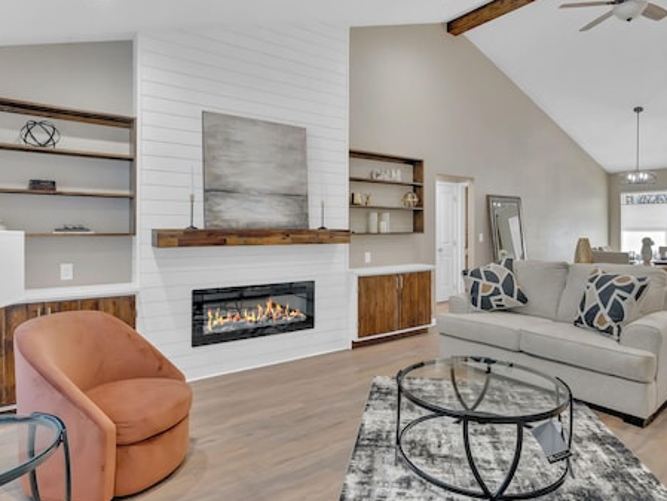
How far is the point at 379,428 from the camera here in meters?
2.60

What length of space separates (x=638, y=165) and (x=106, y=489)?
9.80m

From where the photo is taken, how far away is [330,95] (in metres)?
4.82

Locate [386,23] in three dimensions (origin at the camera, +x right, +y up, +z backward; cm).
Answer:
(59, 246, -491)

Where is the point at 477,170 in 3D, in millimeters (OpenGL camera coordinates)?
(2130, 1181, -6623)

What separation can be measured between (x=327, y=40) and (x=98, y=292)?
10.6 feet

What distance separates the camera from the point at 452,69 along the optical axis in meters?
6.24

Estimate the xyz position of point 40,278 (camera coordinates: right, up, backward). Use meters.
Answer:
(-2.19, -0.21, -3.65)

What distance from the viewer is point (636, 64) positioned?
5.73 metres

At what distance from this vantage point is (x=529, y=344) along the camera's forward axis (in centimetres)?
336

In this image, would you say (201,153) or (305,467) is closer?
(305,467)

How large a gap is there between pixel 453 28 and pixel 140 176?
180 inches

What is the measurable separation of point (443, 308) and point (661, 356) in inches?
159

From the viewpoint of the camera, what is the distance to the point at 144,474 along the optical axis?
90.7 inches

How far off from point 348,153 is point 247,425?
305 cm

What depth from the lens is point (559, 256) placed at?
8059 mm

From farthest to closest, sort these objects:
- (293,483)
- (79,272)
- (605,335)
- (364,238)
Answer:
(364,238) → (79,272) → (605,335) → (293,483)

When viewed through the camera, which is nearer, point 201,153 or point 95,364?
point 95,364

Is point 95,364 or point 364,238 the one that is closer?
point 95,364

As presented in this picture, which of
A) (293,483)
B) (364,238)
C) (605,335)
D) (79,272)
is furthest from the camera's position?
(364,238)

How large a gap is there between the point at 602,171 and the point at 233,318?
8318 mm

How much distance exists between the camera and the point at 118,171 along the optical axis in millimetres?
3913

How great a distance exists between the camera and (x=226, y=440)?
2.84 m
